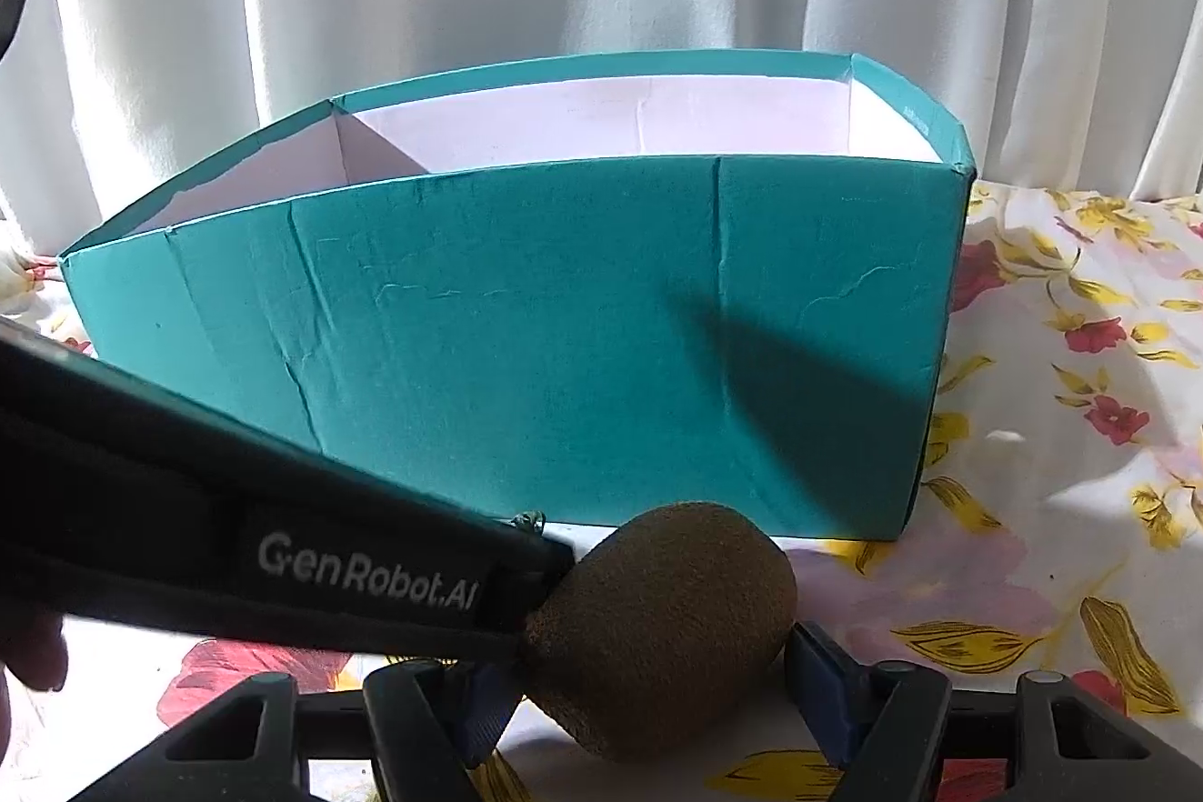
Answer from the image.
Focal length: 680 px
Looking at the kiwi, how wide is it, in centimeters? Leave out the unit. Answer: 5.3
